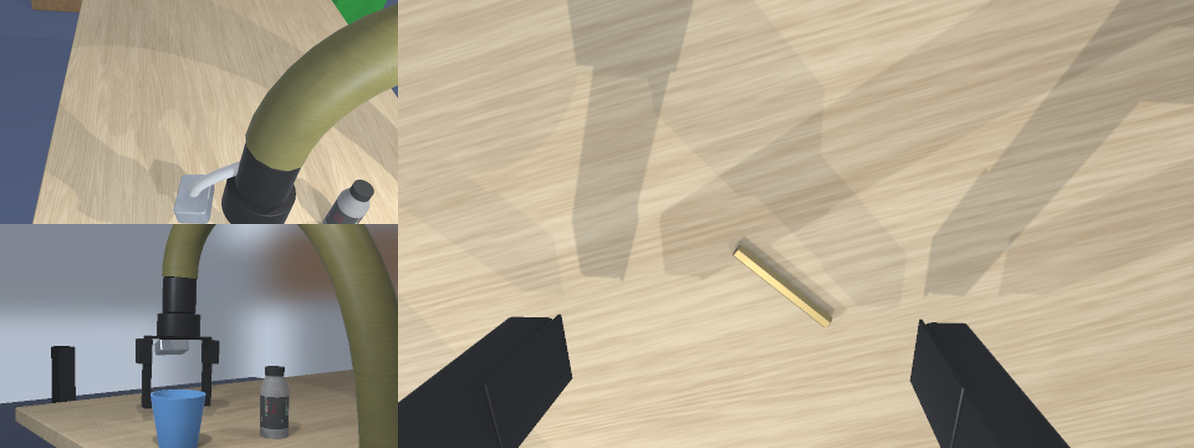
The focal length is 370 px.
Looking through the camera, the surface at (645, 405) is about 142 millimeters away.
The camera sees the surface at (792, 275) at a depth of 125 millimeters.
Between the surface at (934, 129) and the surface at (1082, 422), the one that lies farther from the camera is the surface at (1082, 422).
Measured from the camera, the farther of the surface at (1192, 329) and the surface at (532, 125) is the surface at (1192, 329).
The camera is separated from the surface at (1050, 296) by 127 millimeters.
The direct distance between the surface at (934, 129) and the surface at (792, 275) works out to 64 millimeters.
